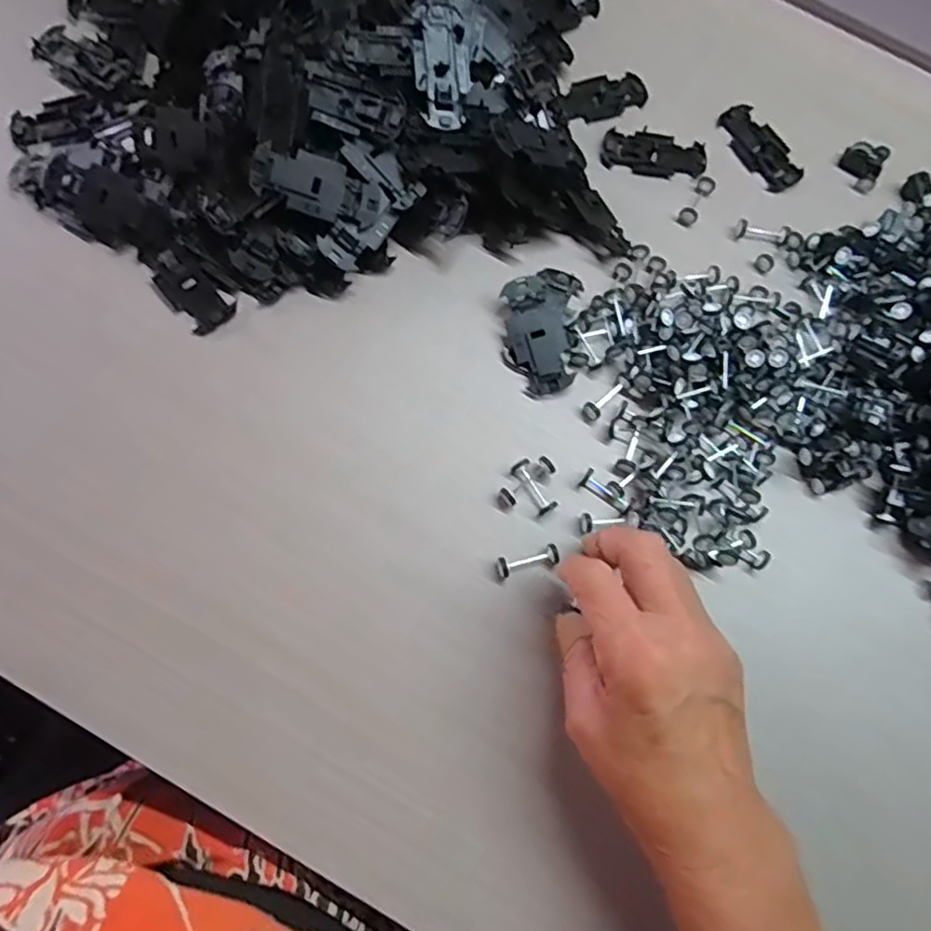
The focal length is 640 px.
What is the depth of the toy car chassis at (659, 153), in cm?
39.9
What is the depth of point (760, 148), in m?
0.407
